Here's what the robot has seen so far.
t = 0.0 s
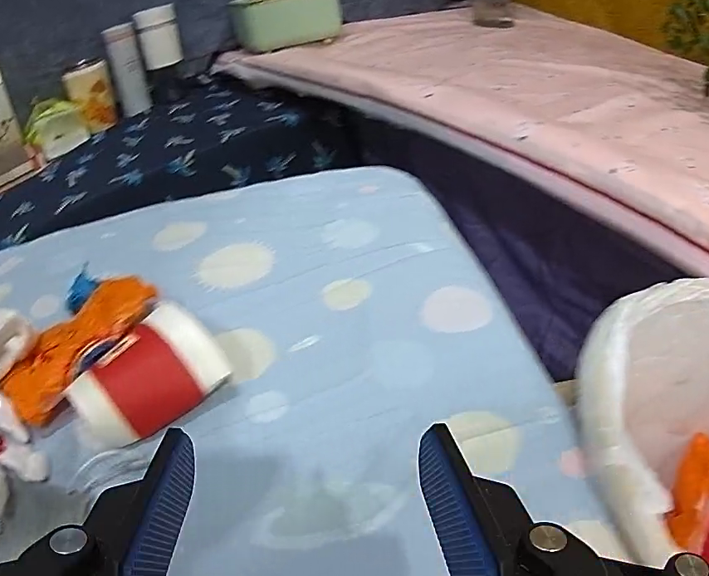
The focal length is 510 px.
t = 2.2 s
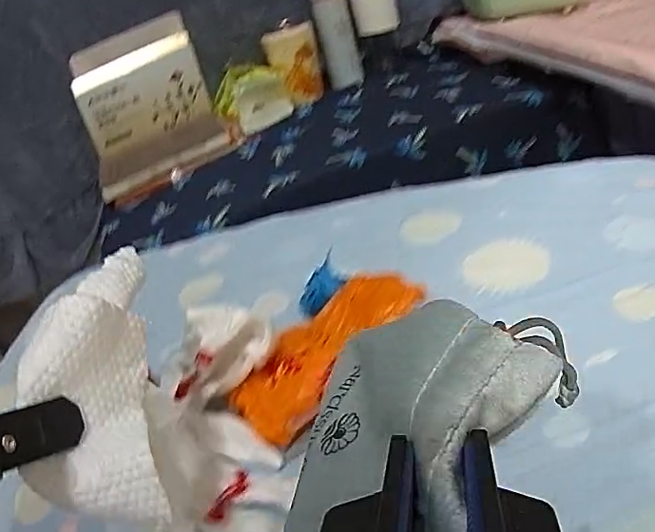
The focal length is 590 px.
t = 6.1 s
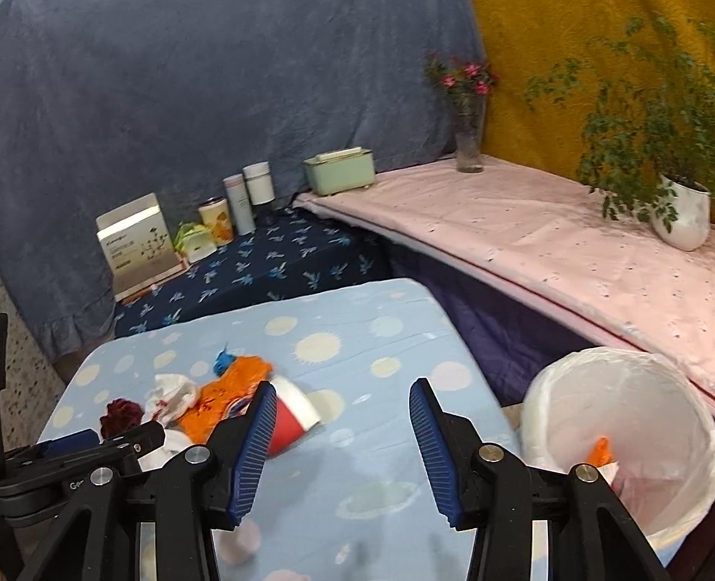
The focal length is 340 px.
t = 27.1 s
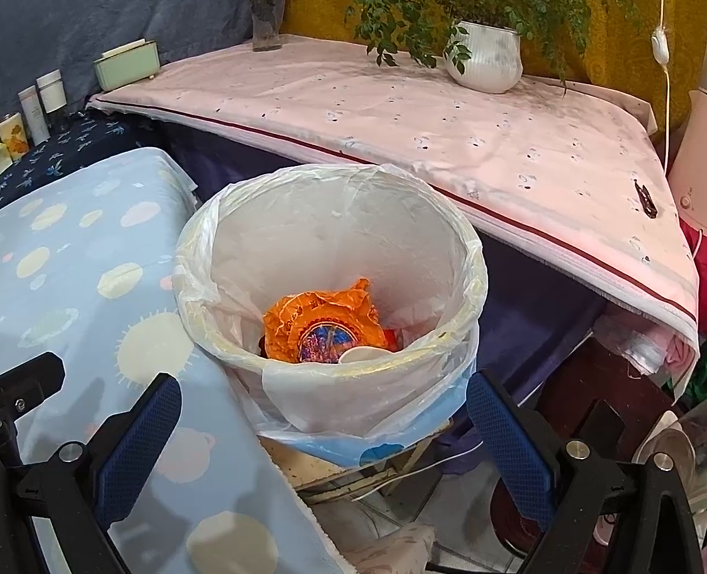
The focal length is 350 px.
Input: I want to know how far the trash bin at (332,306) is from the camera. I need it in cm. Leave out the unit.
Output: 37.2
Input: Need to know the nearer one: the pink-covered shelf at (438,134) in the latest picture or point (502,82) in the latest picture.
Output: pink-covered shelf at (438,134) in the latest picture
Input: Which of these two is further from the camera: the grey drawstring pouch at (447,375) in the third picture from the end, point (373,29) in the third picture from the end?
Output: point (373,29) in the third picture from the end
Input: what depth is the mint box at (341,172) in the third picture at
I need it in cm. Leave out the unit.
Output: 94.4
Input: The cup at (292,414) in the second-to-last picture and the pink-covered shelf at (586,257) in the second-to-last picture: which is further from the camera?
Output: pink-covered shelf
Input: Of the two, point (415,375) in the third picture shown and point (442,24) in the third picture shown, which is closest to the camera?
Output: point (415,375) in the third picture shown
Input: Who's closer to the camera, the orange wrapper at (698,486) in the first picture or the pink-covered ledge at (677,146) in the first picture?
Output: orange wrapper
